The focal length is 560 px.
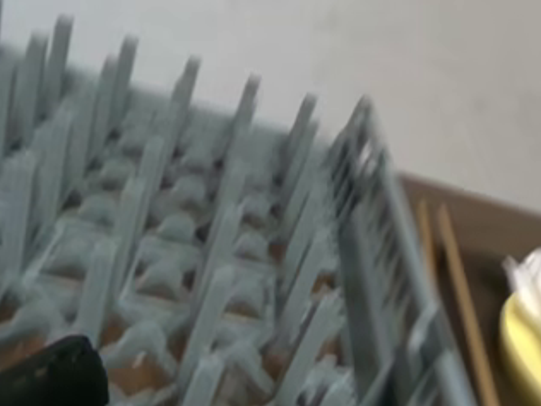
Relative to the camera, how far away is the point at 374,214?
1.309ft

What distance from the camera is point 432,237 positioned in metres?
0.537

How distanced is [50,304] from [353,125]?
12.07 inches

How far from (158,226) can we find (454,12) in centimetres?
37.6

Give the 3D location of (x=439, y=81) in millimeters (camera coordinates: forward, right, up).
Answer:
(595, 188, 136)

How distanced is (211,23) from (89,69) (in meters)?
0.134

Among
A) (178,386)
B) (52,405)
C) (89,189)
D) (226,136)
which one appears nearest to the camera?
(52,405)

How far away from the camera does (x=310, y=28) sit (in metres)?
0.572

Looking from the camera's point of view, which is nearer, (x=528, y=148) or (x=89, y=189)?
(x=89, y=189)

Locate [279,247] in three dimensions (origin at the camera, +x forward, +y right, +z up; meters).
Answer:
(0.436, 0.009, -0.034)

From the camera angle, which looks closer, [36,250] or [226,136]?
[36,250]

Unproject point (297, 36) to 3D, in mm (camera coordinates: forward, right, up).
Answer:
(576, 29, 174)

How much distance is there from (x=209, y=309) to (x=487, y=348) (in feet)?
0.830

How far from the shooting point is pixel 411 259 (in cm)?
31.7

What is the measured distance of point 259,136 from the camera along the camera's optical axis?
567 millimetres

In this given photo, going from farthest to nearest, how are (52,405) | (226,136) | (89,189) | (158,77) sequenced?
(158,77), (226,136), (89,189), (52,405)

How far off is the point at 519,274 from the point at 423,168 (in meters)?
0.215

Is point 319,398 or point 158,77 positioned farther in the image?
point 158,77

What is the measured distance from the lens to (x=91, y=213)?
1.314 ft

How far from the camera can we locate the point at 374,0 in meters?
0.555

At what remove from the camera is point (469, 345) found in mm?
409

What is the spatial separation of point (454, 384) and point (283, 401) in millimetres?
105

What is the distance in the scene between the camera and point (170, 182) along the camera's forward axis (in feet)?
1.508
